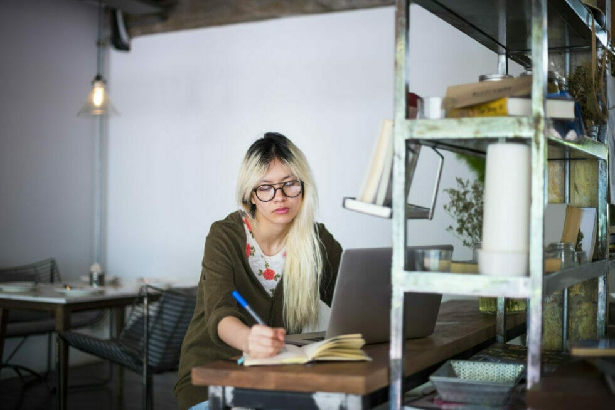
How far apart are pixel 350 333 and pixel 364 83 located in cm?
398

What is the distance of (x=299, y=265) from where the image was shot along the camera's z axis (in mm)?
2410

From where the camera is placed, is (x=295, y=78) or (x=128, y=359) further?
(x=295, y=78)

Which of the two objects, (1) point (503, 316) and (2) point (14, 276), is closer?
(1) point (503, 316)

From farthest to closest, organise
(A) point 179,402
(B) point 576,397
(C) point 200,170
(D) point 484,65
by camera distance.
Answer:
(C) point 200,170, (D) point 484,65, (A) point 179,402, (B) point 576,397

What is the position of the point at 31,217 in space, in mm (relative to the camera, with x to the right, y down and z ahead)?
(-2276, 106, 6051)

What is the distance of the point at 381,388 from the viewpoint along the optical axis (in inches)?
62.6

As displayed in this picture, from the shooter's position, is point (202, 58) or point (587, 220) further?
point (202, 58)

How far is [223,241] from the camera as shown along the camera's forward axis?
2314mm

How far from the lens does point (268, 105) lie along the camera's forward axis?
19.8 ft

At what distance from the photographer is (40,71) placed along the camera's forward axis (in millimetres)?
6129

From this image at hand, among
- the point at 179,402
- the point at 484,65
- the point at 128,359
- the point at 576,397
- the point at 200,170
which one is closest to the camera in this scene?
the point at 576,397

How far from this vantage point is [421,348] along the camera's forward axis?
187cm

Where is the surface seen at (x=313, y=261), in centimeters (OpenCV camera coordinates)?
(2, 19, 242)

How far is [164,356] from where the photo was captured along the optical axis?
3900 millimetres

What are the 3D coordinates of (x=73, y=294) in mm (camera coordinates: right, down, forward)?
(-1398, 533, 4383)

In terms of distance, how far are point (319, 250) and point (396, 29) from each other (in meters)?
1.00

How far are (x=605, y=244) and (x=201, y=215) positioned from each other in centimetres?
426

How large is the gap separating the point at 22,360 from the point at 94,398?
3.64ft

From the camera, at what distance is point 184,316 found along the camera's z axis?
388 centimetres

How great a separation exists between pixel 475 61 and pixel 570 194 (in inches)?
109

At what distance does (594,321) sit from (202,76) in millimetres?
4479

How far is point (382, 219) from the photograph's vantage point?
18.2ft
